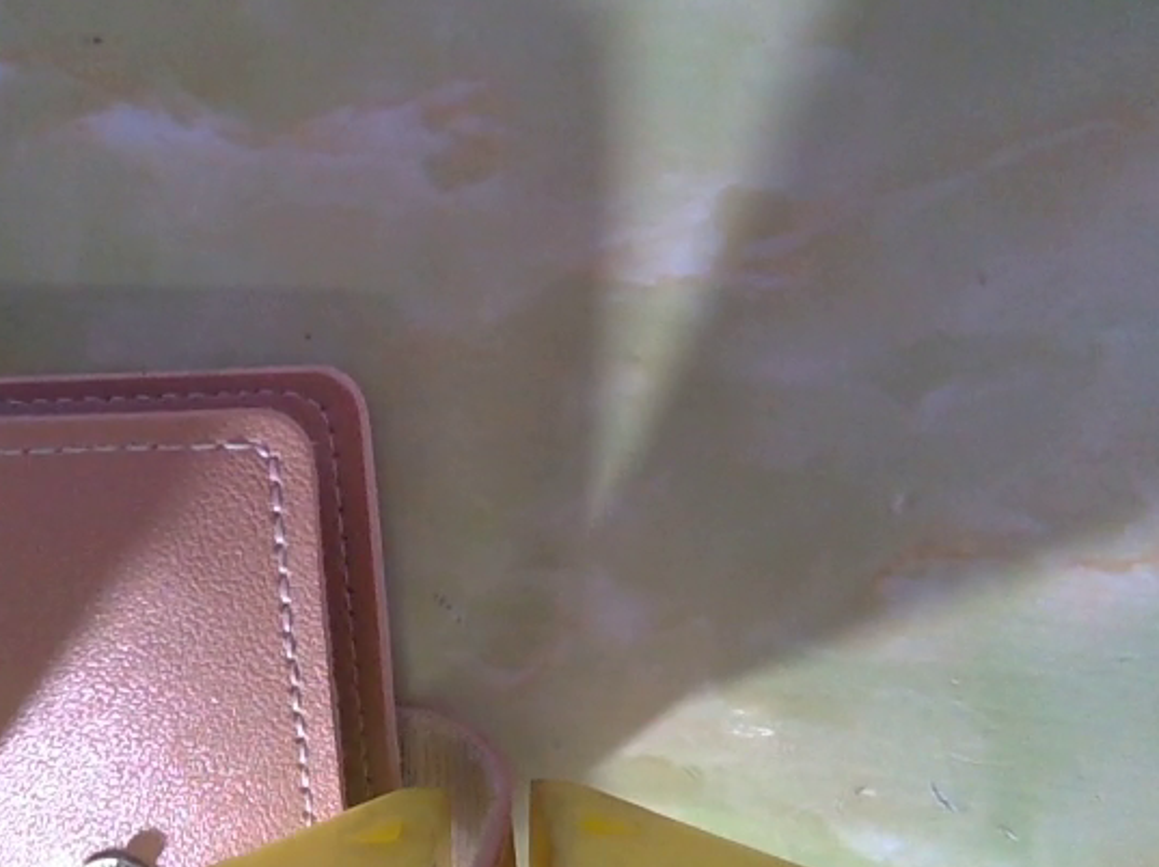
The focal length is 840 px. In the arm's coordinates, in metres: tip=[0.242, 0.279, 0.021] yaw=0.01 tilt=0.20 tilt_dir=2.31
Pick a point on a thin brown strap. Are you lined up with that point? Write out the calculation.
Thin brown strap: pixel (473, 777)
Spot straight below the gripper: (490, 824)
Gap right in the picture ≈ -0.003 m
Gap up in the picture ≈ 0.001 m
Picture right, in the arm's axes = (cos(yaw), sin(yaw)) = (cos(0.01), sin(0.01)) = (1.000, 0.010)
Picture up, in the arm's axes = (-sin(yaw), cos(yaw)) = (-0.010, 1.000)
Move = gap right * picture right + gap up * picture up = -0.003 * (1.000, 0.010) + 0.001 * (-0.010, 1.000) = (-0.003, 0.001) m
Target = tip + move = (0.242, 0.279) + (-0.003, 0.001) = (0.239, 0.280) m
Distance to move = sqrt((-0.003)^2 + 0.001^2) = 0.003 m
Lined up (within 0.02 m)? 0.003 < 0.02, so yes
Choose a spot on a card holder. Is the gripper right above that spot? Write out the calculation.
Card holder: pixel (57, 602)
Spot straight below the gripper: (490, 824)
Gap right in the picture ≈ -0.042 m
Gap up in the picture ≈ 0.029 m
Picture right, in the arm's axes = (cos(yaw), sin(yaw)) = (cos(0.01), sin(0.01)) = (1.000, 0.010)
Picture up, in the arm's axes = (-sin(yaw), cos(yaw)) = (-0.010, 1.000)
Move = gap right * picture right + gap up * picture up = -0.042 * (1.000, 0.010) + 0.029 * (-0.010, 1.000) = (-0.042, 0.029) m
Target = tip + move = (0.242, 0.279) + (-0.042, 0.029) = (0.200, 0.308) m
Distance to move = sqrt((-0.042)^2 + 0.029^2) = 0.051 m
Lined up (within 0.02 m)? 0.051 >= 0.02, so no
